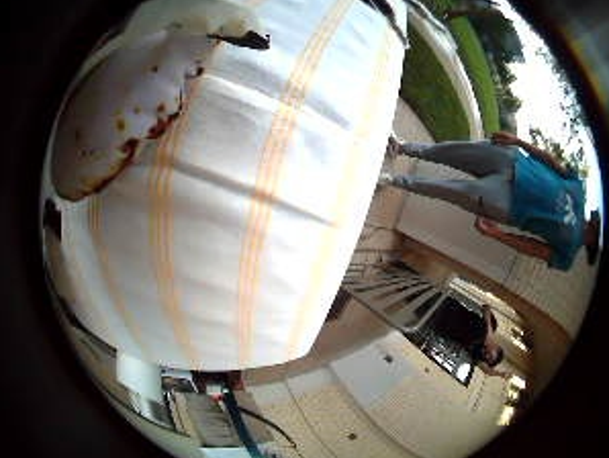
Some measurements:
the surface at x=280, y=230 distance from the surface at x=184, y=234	0.064m
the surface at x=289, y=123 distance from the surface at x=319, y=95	0.033m
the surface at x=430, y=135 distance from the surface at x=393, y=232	1.228m
